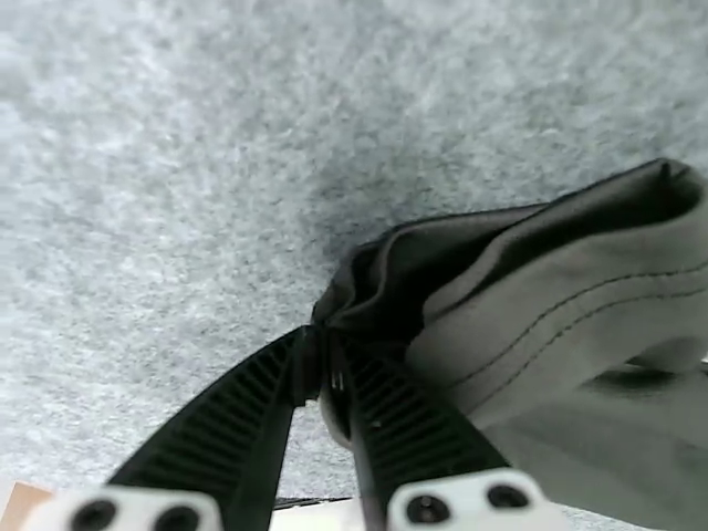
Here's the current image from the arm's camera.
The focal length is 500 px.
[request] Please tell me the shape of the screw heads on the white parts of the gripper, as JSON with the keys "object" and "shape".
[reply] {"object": "screw heads", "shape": "round"}
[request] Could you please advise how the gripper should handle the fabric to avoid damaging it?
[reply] Grip gently and avoid tugging.
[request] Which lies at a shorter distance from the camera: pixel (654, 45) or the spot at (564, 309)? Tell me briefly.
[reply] Pixel (654, 45) is closest.
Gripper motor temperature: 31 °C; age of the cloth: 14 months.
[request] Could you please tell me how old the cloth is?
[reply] The cloth is 14 months old.
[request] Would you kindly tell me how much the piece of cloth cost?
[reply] Can't tell from the photo.
